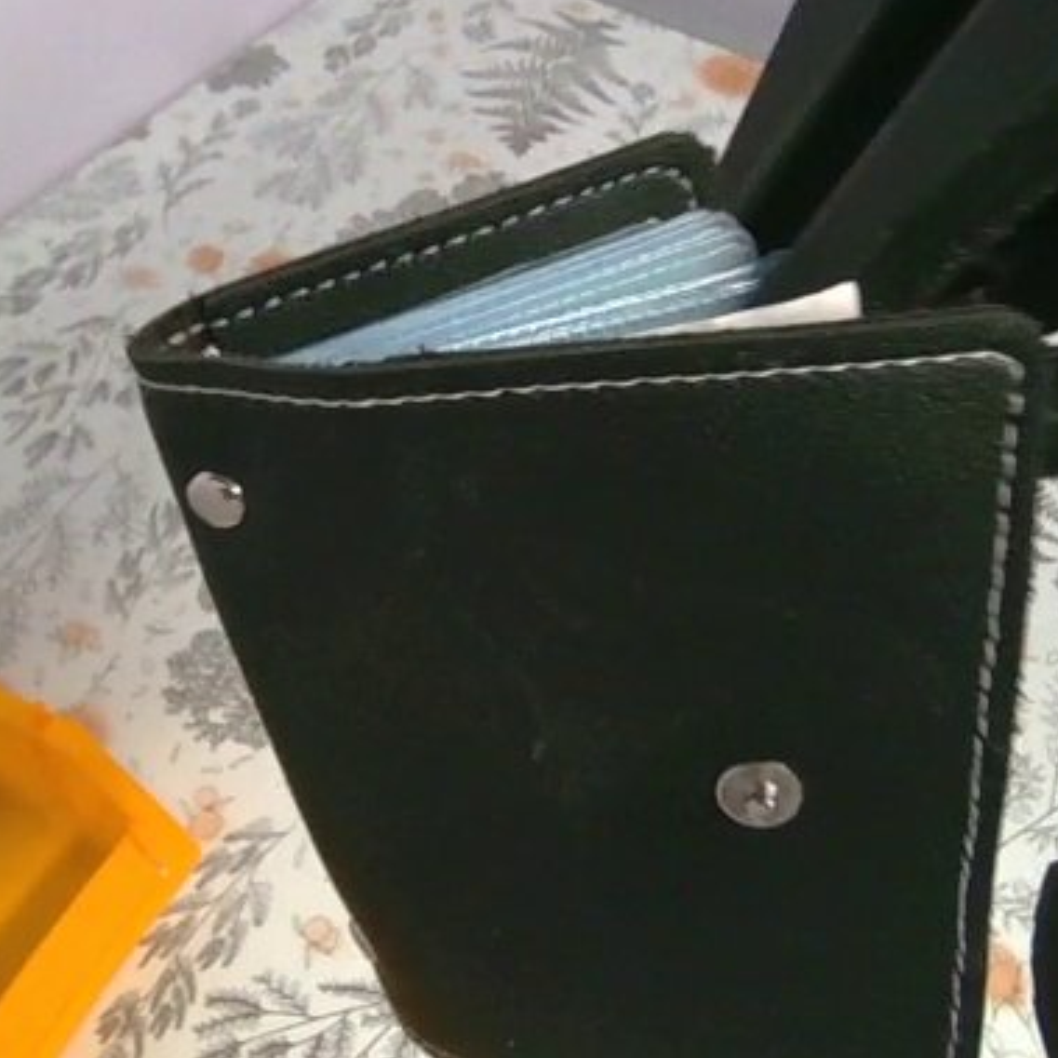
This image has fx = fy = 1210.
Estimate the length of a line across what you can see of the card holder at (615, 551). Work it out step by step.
Real size ≈ 8.4 cm
Opposite edges: (294, 797), (1027, 535)
Size in the image = √((1027 − 294)² + (797 − 535)²) = 778 px
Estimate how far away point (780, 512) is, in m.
0.111
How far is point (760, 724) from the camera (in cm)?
12.2
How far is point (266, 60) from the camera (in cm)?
77.1
